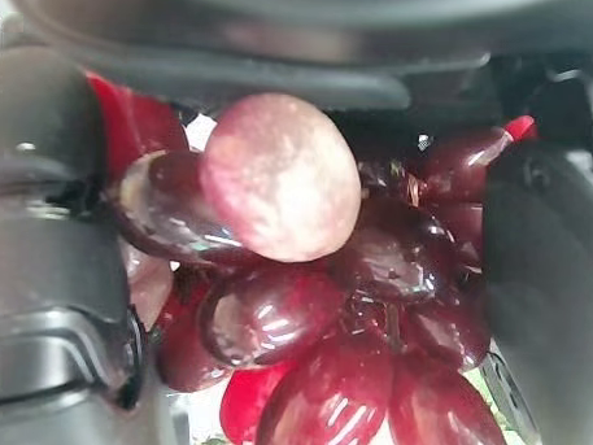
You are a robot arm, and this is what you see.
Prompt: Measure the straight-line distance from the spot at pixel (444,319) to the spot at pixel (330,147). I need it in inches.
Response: ~1.6 in

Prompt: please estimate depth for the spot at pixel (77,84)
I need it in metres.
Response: Its depth is about 0.075 m.

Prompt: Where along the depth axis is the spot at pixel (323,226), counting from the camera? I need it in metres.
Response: About 0.065 m.

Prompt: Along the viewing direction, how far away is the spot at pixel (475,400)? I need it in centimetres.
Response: It's roughly 7.2 cm from the lens.

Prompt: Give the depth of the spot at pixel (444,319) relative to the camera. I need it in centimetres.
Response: 7.4 cm.

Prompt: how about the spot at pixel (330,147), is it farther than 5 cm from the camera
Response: yes

